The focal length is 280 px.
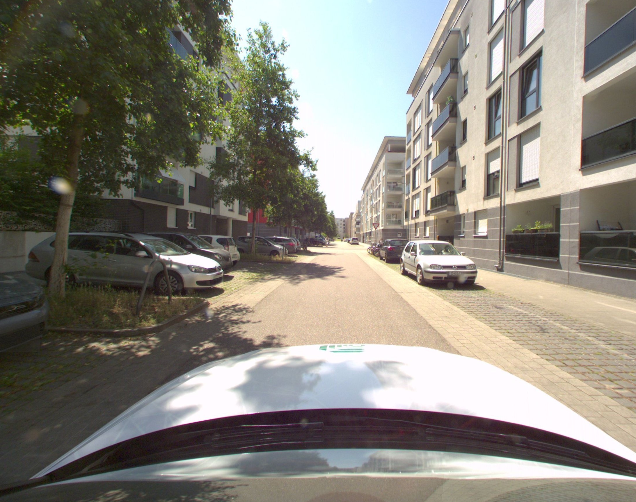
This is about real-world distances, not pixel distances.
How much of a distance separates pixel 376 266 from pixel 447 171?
9.53 metres

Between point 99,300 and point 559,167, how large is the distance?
43.8 ft

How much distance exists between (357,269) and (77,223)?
1200cm

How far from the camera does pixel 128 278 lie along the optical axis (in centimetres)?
723

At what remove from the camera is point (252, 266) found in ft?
47.0

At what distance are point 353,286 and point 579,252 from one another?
23.0 feet

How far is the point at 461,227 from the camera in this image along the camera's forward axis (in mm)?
16757

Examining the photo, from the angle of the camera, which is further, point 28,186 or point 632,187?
point 28,186

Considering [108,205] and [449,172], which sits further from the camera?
[449,172]

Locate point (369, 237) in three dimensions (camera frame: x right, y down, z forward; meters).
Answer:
(13.04, -3.21, 68.88)

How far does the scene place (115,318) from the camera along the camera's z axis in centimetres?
501

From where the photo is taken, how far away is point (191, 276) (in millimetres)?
6934

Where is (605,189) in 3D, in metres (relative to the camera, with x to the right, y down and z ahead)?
(8.87, -1.86, 7.97)

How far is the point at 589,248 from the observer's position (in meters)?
7.79

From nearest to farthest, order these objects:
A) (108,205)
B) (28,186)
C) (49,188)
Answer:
1. (28,186)
2. (49,188)
3. (108,205)

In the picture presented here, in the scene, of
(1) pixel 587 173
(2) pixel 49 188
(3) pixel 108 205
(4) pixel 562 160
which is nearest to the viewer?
(1) pixel 587 173

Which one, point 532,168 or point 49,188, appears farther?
point 49,188

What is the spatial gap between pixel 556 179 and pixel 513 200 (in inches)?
94.8

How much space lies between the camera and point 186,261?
731 centimetres

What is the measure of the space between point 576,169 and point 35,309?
12.7m

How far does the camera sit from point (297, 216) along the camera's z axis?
30081mm

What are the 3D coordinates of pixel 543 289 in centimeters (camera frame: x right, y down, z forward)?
(655, 109, 777)

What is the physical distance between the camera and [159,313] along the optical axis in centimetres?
534
